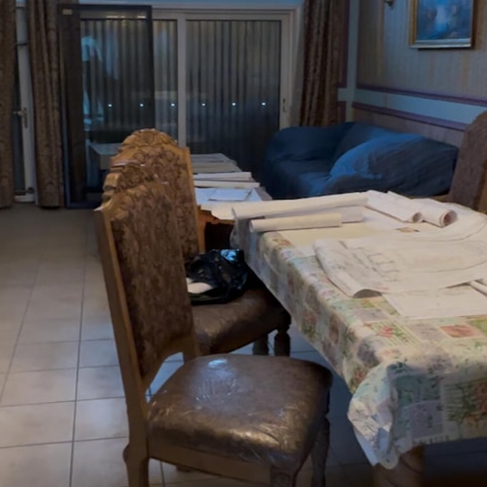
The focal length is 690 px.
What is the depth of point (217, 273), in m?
2.635
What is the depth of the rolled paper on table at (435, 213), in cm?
237.7
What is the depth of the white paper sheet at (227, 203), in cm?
270.7
